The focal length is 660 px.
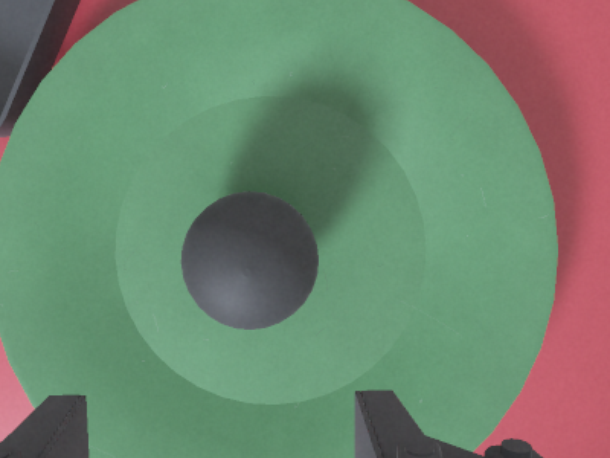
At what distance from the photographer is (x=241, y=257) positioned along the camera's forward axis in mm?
246

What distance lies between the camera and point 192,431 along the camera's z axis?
30.5cm

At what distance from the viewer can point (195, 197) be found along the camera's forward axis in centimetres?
29.8

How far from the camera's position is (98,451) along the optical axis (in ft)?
0.966

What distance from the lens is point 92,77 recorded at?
27.6 cm

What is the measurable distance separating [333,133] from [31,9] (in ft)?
0.482

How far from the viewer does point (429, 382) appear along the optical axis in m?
0.306

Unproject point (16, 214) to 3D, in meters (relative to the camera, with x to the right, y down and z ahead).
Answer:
(-0.126, -0.006, 0.281)

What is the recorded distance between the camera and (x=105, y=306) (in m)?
0.300

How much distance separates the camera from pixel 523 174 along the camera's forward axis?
0.288 meters

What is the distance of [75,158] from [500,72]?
0.195m

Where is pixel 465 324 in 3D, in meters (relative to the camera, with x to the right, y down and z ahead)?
(0.072, 0.042, 0.303)
